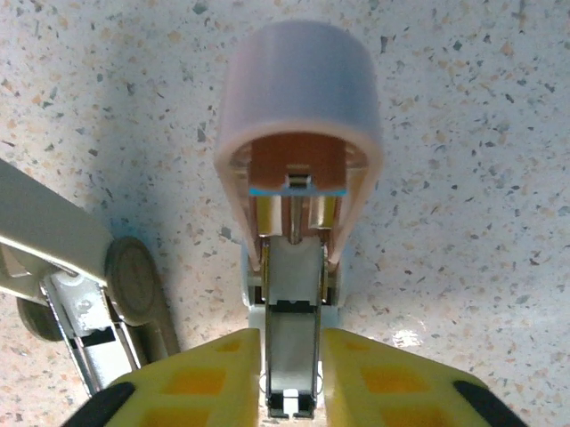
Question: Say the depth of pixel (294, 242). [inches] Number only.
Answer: 3.4

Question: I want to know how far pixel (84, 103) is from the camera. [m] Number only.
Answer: 0.107

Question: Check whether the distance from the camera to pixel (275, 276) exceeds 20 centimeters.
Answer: No.

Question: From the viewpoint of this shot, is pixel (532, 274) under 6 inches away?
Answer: Yes.

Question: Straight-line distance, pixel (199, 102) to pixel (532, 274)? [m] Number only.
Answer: 0.119

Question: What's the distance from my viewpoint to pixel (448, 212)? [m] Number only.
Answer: 0.109

